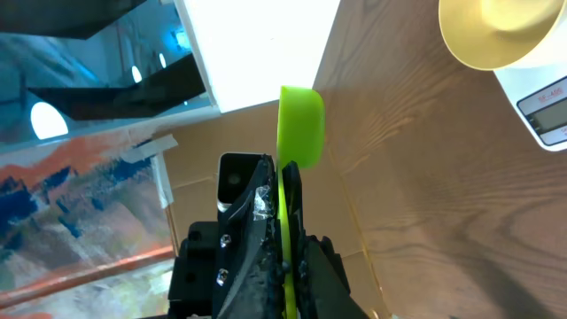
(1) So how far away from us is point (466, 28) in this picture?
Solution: 0.296m
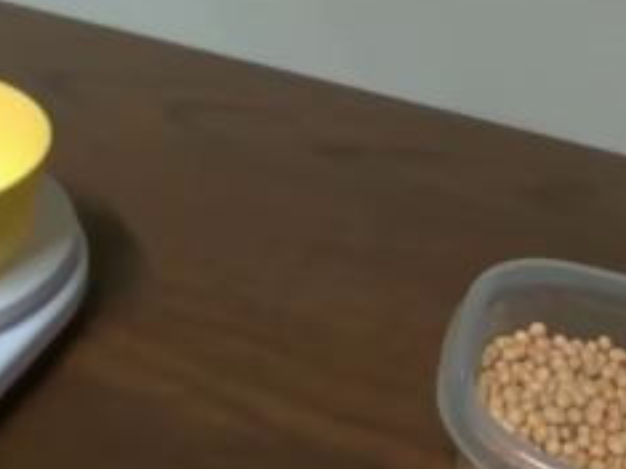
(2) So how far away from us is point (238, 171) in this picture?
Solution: 0.505m
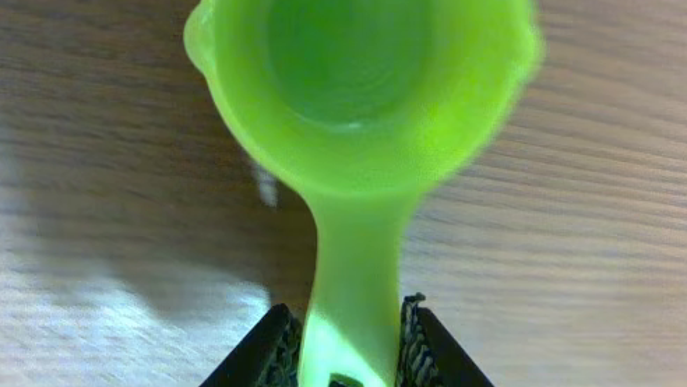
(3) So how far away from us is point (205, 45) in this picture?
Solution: 0.072m
